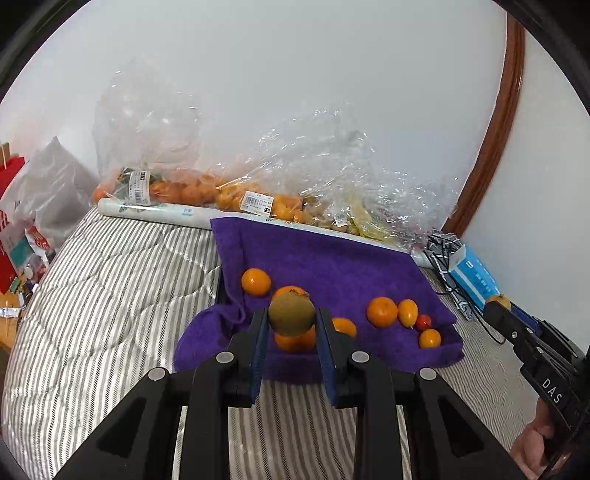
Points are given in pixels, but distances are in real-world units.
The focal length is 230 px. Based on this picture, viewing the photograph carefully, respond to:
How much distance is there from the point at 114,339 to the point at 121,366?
3.2 cm

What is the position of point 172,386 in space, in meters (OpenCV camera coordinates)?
(-0.042, 0.046, 0.064)

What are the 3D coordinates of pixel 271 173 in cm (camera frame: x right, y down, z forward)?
(-3.5, -15.1, 39.5)

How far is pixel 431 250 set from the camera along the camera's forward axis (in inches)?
17.33

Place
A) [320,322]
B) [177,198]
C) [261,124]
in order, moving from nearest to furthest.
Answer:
[320,322], [177,198], [261,124]

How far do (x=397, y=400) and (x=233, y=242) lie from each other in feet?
0.837

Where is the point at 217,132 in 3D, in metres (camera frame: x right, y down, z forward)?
(-0.143, -0.239, 0.375)

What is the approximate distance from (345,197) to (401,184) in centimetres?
12.9

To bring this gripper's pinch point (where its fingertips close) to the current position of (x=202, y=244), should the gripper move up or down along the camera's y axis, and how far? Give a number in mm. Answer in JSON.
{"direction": "up", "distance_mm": 52}

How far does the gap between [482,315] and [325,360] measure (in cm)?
50.3

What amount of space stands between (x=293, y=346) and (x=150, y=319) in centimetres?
15.1

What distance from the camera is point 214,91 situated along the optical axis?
326 mm

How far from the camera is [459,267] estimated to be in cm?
38.7

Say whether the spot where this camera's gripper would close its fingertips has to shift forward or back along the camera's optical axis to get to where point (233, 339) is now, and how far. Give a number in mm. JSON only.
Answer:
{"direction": "back", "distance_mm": 39}

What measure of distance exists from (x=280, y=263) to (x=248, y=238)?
57mm

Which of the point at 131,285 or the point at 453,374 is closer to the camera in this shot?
the point at 131,285

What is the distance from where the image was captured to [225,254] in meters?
0.255

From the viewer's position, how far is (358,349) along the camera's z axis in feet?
0.273

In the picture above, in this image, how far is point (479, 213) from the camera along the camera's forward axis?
54.5cm

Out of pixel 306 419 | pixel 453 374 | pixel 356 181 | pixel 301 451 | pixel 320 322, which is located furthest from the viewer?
pixel 356 181

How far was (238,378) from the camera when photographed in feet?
0.237

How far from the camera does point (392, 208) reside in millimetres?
433

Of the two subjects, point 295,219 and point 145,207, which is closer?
point 145,207

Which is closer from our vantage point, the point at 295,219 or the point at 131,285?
the point at 131,285

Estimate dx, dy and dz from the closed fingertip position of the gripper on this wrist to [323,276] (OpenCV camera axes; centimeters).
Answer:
(4.6, -0.7, 19.5)

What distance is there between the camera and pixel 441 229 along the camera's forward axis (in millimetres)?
667

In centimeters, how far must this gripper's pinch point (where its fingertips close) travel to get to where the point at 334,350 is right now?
5.0
